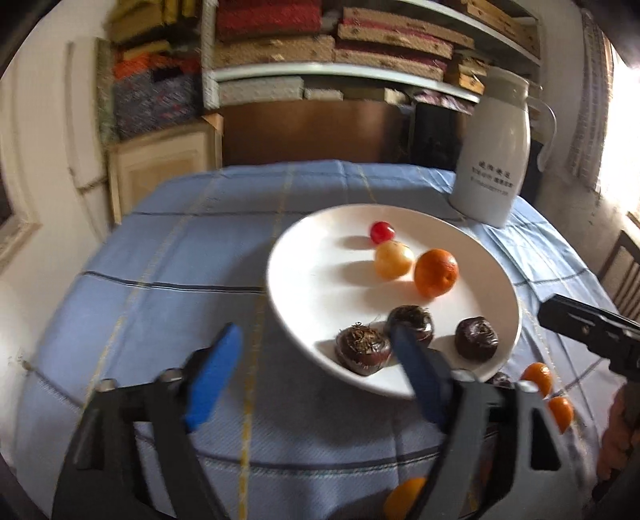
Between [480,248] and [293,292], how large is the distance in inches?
9.11

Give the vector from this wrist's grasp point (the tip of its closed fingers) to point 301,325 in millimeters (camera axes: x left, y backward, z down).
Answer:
(11, -60, 15)

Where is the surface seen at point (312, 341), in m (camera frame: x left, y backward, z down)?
(0.003, -0.183, 0.060)

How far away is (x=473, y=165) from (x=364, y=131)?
31.16 inches

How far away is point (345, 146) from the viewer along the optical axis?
1.04 meters

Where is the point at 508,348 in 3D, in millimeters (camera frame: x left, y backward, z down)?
(-156, -146, 69)

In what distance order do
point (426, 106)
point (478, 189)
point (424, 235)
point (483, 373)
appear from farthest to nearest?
1. point (426, 106)
2. point (478, 189)
3. point (424, 235)
4. point (483, 373)

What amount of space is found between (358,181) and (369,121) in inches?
27.78

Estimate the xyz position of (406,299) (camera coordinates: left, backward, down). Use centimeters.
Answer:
(-8.9, -23.1, 3.6)

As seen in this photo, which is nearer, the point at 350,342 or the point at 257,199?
the point at 350,342

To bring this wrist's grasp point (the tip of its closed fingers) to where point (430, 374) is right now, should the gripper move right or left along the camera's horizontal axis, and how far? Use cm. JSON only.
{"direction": "right", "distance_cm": 4.1}

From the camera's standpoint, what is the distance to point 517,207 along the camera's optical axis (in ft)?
1.45

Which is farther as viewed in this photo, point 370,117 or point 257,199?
point 370,117

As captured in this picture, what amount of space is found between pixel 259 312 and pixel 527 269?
38.9 cm

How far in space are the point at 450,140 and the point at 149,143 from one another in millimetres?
1451

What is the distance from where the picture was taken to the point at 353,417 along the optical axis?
0.493 ft

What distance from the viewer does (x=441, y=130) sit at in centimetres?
93.6

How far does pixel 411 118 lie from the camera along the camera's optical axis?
0.95m

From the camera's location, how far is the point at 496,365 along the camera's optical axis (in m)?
0.14

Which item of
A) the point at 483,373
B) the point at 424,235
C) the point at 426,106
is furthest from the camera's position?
the point at 426,106

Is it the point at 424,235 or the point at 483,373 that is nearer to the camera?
the point at 483,373

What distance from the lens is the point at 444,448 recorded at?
0.137 feet

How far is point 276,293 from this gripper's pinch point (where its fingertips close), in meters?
0.07

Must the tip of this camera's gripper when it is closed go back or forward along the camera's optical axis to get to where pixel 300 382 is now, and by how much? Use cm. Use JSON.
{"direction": "forward", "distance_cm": 4.2}

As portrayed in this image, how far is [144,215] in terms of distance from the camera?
364mm

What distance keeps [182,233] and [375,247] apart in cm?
27.2

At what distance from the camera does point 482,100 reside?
0.953ft
